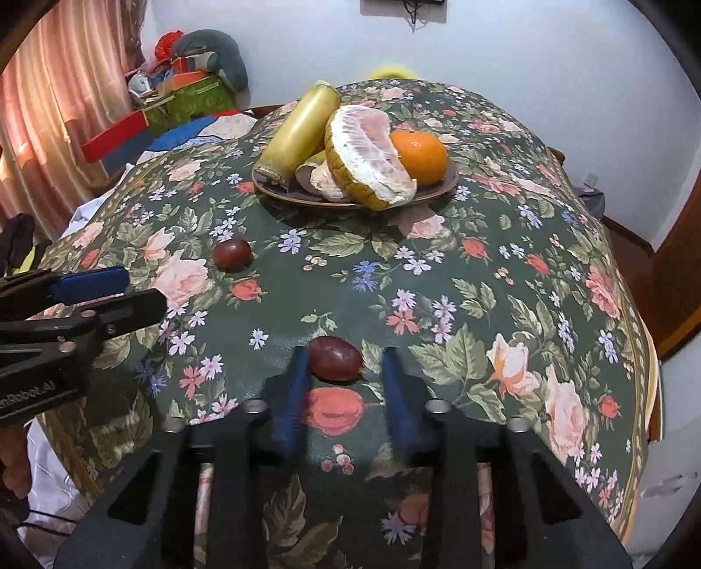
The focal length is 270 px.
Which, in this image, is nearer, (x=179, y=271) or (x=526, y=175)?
(x=179, y=271)

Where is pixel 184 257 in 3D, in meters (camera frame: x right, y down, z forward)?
(-0.117, -0.025, 0.176)

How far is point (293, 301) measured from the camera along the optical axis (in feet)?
0.483

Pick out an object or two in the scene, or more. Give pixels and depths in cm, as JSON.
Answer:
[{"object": "brown plate", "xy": [446, 184], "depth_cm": 19.9}, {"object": "pomelo wedge", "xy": [373, 158], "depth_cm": 15.8}]

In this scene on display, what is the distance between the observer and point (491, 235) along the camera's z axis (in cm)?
17.6

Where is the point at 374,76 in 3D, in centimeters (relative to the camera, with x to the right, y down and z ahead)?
(16.0, -107.1, 103.8)

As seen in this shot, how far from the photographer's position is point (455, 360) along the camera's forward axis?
0.122 meters

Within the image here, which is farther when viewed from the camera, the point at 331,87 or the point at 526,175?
the point at 526,175

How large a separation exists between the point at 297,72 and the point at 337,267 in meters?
1.534

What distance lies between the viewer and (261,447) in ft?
0.205

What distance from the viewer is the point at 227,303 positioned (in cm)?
14.7

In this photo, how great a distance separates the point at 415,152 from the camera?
0.187 metres

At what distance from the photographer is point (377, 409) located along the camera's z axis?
0.108m

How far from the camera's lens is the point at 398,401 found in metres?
0.083

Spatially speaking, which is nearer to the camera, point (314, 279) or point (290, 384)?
point (290, 384)

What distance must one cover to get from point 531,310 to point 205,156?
360 mm

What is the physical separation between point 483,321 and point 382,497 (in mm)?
103

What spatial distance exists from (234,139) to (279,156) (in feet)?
0.645
